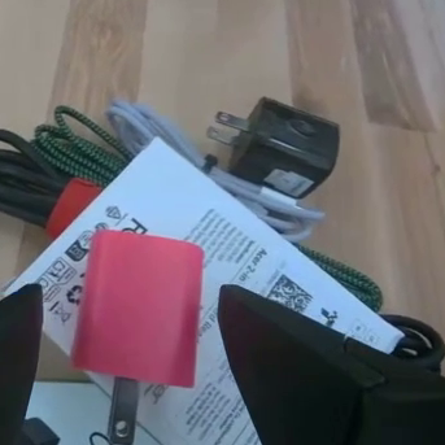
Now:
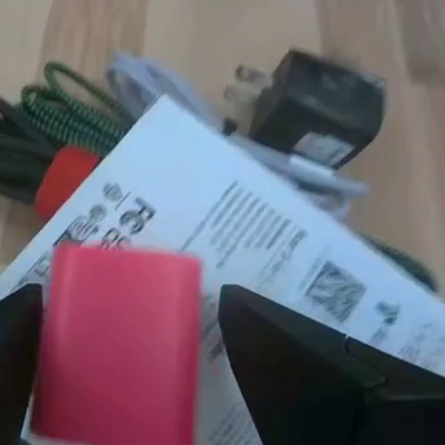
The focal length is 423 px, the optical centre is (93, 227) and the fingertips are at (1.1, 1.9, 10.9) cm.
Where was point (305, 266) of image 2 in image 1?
[265, 277]
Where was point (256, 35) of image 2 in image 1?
[235, 81]
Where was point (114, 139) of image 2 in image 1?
[114, 172]
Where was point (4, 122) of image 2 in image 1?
[21, 157]
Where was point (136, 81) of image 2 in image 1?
[133, 123]
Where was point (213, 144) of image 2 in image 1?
[195, 177]
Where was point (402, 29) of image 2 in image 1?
[362, 74]
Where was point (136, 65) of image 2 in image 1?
[132, 110]
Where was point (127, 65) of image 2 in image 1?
[125, 110]
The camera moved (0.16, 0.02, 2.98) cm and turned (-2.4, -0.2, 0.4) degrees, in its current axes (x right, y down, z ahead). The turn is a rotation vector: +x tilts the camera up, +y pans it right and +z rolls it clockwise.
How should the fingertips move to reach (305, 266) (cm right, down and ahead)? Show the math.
Same point in image 1: (265, 277)
Lens distortion: small
Without the rotation = (265, 277) rotated by (2.4, 0.2, -0.4) degrees = (266, 258)
Parallax in x = 266 − 305 = -39 px
Pixels from centre = 266 − 93 = 173 px
Depth = (focal length × move right − pixels from centre × move ahead) / parallax = (423 × 0.16 − 173 × 2.98) / (-39) = (67.68 − 515.54) / (-39) = -447.86 / (-39) = 11.5 cm
Right of the camera = (x − centre x) × depth / focal length = (305 − 93) × 11.5 / 423 = 5.8 cm
Down from the camera = (y − centre y) × depth / focal length = (266 − 227) × 11.5 / 423 = 1.1 cm
From the fingertips = (right, down, depth) − fingertips = (5.8, 1.1, 11.5) − (1.1, 1.9, 10.9) = (4.7, -0.8, 0.6) cm
If I closed now, would that point be between the fingertips? maybe
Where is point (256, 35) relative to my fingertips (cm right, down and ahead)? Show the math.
Same point in image 1: (235, 81)
Lens distortion: small
Without the rotation = (235, 81) rotated by (2.4, 0.2, -0.4) degrees = (238, 60)
Parallax in y = 60 − 35 = 25 px
Pixels from centre = 60 − 227 = -167 px
Depth = (focal length × move down − pixels from centre × move ahead) / parallax = (423 × 0.02 − (-167) × 2.98) / 25 = (8.46 − (-497.66)) / 25 = 506.12 / 25 = 20.2 cm
Right of the camera = (x − centre x) × depth / focal length = (256 − 93) × 20.2 / 423 = 7.8 cm
Down from the camera = (y − centre y) × depth / focal length = (35 − 227) × 20.2 / 423 = -9.2 cm
From the fingertips = (right, down, depth) − fingertips = (7.8, -9.2, 20.2) − (1.1, 1.9, 10.9) = (6.7, -11.1, 9.3) cm
If I closed now, would that point be between the fingertips? no
